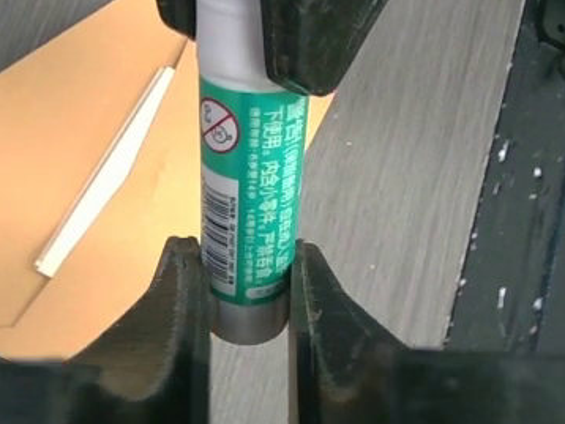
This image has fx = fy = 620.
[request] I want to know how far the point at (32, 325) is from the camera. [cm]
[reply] Roughly 30.9 cm.
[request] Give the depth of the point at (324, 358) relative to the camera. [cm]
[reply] Roughly 8.1 cm from the viewpoint.
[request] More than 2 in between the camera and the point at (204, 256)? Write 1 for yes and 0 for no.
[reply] 1
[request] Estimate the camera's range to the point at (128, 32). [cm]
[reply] It's 33.9 cm away.
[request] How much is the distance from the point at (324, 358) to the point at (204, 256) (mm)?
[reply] Looks like 51 mm.
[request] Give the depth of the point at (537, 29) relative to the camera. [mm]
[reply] Maybe 428 mm.
